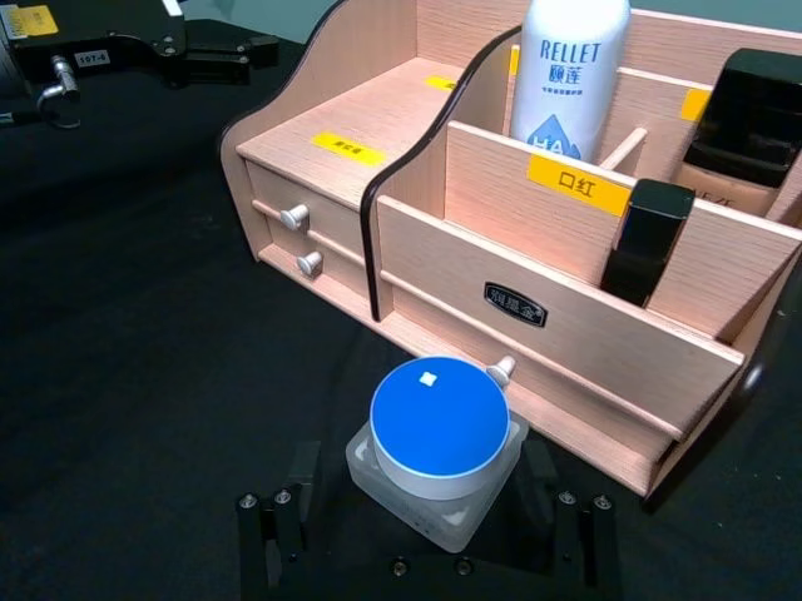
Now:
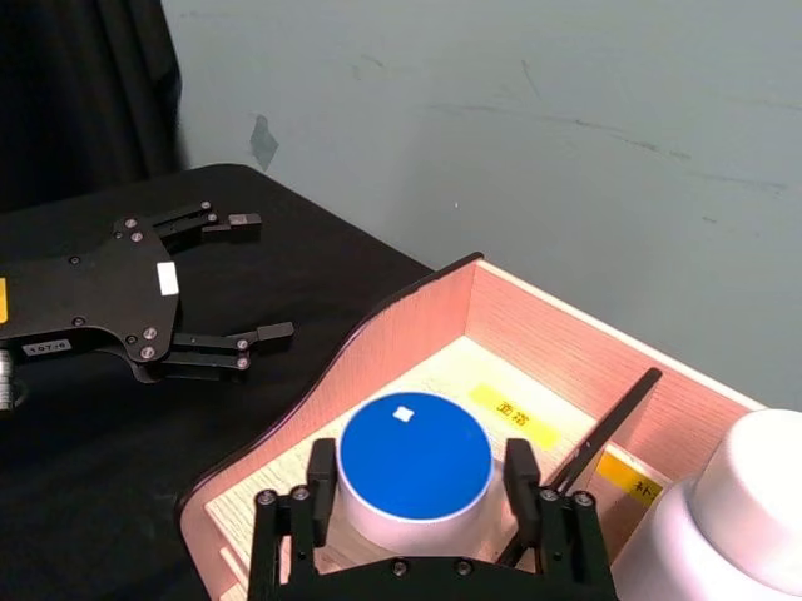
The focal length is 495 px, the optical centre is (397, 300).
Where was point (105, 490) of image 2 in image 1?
[154, 220]
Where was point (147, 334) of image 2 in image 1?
[166, 39]
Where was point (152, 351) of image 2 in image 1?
[173, 50]
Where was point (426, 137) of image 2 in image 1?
out of view
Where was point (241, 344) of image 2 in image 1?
[239, 49]
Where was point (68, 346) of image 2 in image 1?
[107, 59]
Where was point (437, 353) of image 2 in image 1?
[397, 67]
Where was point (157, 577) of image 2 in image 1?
[209, 254]
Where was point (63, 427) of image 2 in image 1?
[107, 194]
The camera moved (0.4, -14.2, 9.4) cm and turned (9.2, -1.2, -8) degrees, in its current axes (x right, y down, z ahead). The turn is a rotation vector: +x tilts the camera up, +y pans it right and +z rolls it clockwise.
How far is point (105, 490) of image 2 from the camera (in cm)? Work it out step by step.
In image 1: (154, 220)
Lens distortion: small
Corrected for the turn = (154, 220) rotated by (-9.2, 1.2, 8) degrees = (179, 269)
Parallax in y = 269 - 490 = -221 px
Pixels from centre = 269 - 300 = -31 px
Depth = (focal length · move down - pixels from centre · move ahead) / parallax = (495 · (-14.2) - (-31) · 9.4) / (-221) = (-7029 - (-291.4)) / (-221) = -6737.6 / (-221) = 30.5 cm
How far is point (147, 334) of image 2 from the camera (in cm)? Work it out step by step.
In image 1: (166, 39)
Lens distortion: small
Corrected for the turn = (166, 39) rotated by (-9.2, 1.2, 8) degrees = (224, 109)
Parallax in y = 109 - 334 = -225 px
Pixels from centre = 109 - 300 = -191 px
Depth = (focal length · move down - pixels from centre · move ahead) / parallax = (495 · (-14.2) - (-191) · 9.4) / (-225) = (-7029 - (-1795.4)) / (-225) = -5233.6 / (-225) = 23.3 cm
